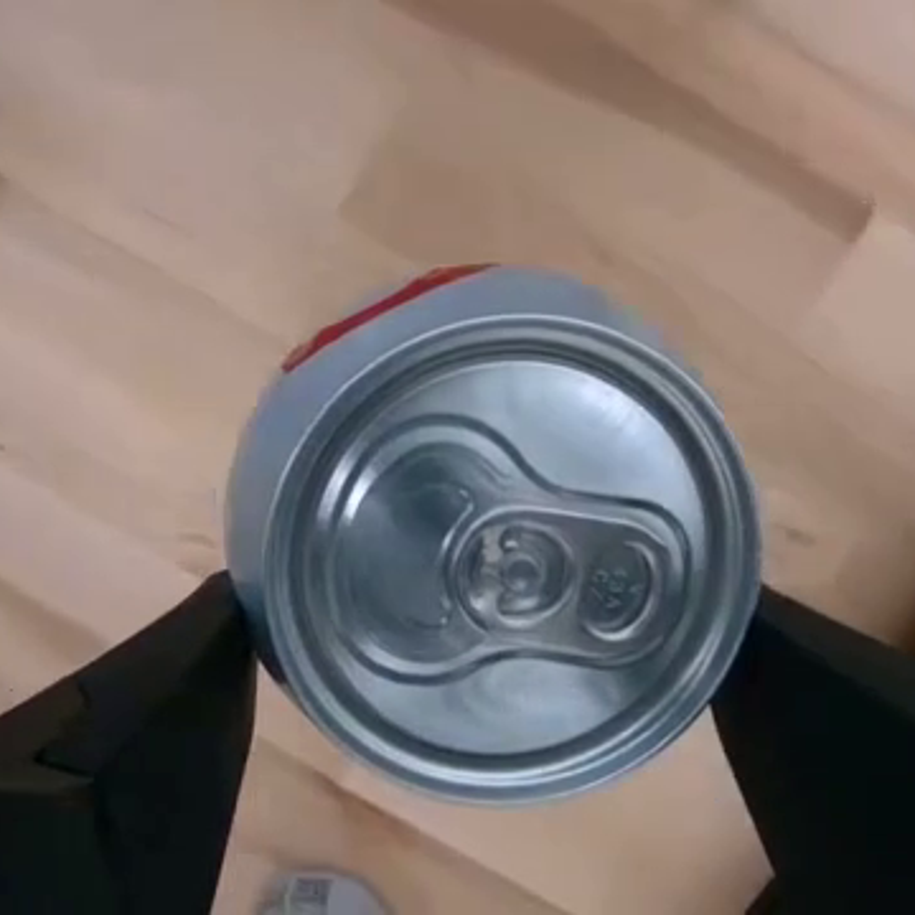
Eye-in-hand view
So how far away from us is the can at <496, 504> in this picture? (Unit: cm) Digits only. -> 8.7
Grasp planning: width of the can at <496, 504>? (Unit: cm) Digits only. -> 5.5
